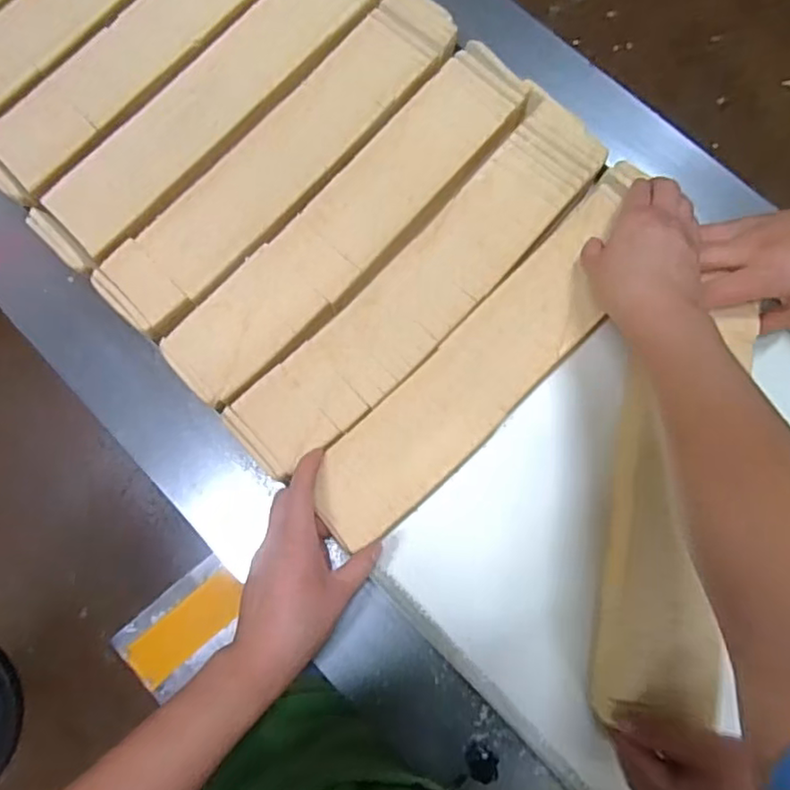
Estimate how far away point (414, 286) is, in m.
0.508
